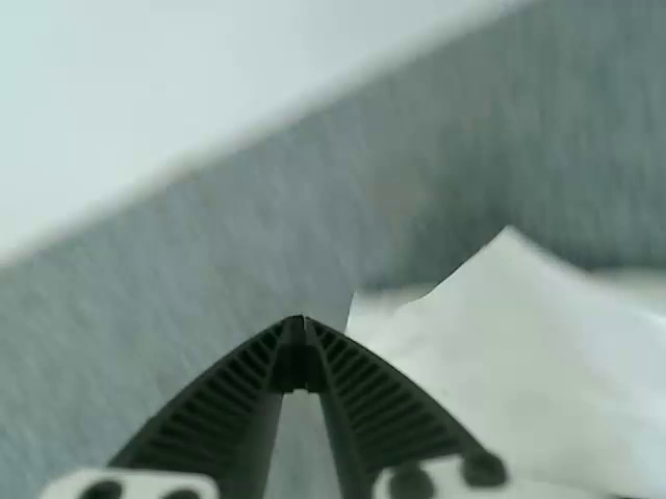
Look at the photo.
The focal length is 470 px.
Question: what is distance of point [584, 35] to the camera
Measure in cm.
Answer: about 36 cm

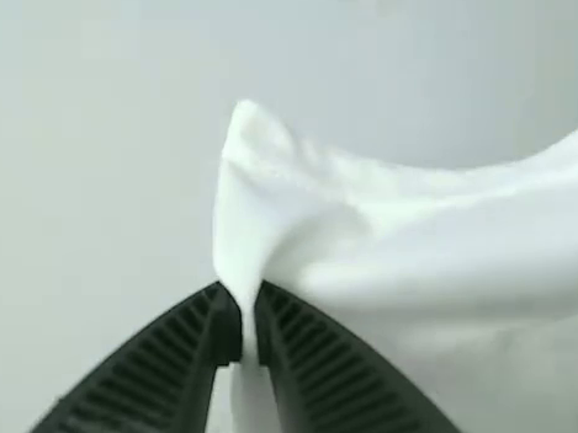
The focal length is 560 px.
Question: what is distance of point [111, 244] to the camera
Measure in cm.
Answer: about 52 cm

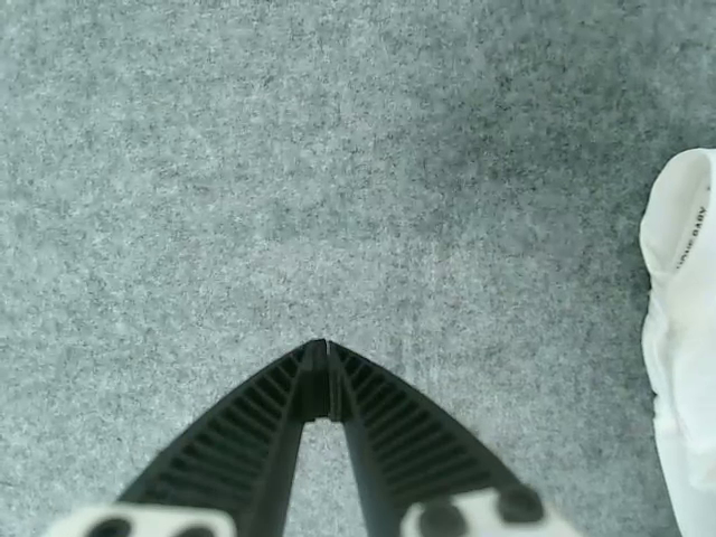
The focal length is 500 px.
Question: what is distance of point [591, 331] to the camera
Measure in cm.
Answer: about 22 cm

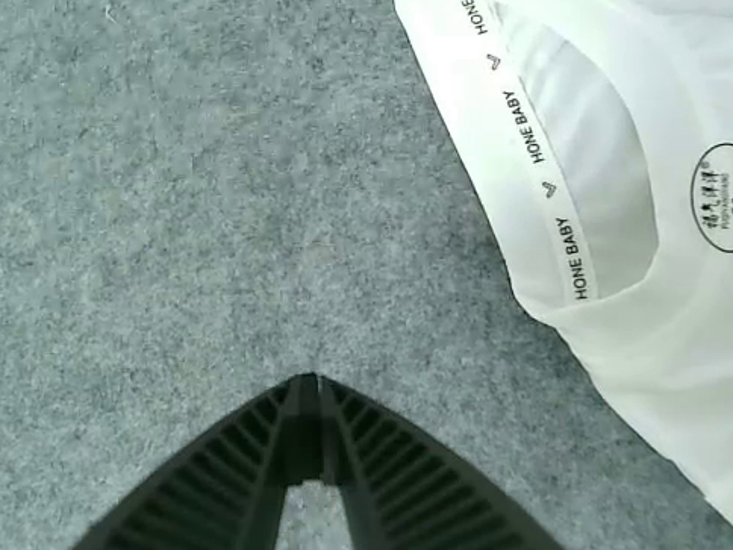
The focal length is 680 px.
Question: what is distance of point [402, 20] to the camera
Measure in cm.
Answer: about 25 cm

